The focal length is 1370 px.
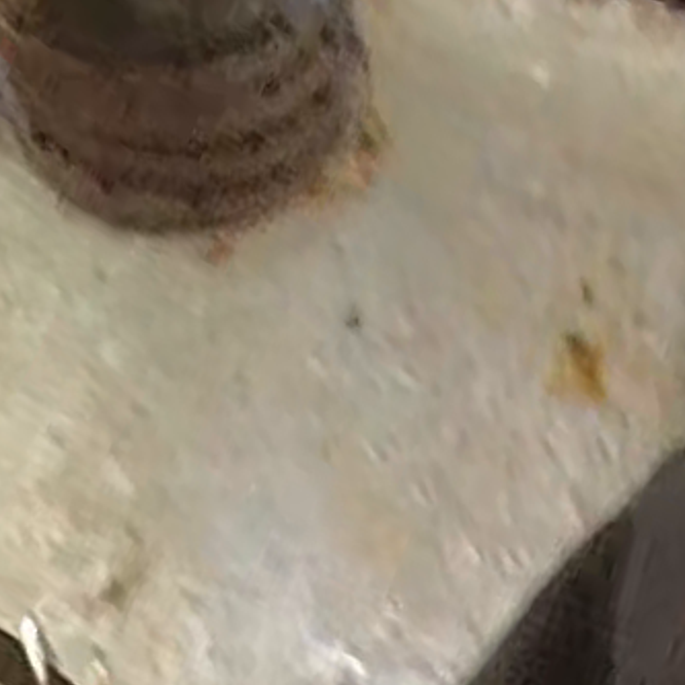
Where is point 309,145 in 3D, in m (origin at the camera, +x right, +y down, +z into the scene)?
(-0.025, -0.151, 1.054)

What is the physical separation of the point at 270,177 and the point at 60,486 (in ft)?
0.952

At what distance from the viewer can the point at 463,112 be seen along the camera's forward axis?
3.762 feet

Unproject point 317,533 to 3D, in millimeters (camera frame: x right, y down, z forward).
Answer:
(-16, 128, 919)

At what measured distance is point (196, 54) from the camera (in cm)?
92.8

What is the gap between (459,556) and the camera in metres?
0.920

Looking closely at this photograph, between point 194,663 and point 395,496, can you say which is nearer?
point 194,663

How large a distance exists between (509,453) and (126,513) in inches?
10.73

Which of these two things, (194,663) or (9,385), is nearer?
(194,663)

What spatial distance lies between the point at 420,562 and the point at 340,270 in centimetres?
24.9

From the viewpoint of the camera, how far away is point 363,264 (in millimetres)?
1059

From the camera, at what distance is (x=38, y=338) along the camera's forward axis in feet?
3.229

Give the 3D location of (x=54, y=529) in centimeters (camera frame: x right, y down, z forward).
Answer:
(-18.7, 12.1, 89.6)

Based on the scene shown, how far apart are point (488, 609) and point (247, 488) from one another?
0.179m

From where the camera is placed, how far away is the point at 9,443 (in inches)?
36.77

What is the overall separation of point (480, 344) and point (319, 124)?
0.684ft

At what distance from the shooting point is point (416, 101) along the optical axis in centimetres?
113.9

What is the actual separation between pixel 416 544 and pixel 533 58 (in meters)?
0.471

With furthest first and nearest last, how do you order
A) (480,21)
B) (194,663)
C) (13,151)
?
(480,21) > (13,151) > (194,663)

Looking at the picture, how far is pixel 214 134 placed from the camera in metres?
0.990

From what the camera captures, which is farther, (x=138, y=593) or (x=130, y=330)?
(x=130, y=330)

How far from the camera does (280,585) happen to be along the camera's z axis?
89.9cm

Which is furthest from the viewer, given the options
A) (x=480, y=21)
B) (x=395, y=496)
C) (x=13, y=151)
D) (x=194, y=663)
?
(x=480, y=21)
